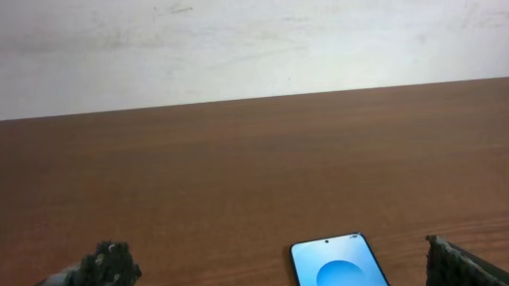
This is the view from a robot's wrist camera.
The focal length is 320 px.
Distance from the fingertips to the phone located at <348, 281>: 8.2 inches.
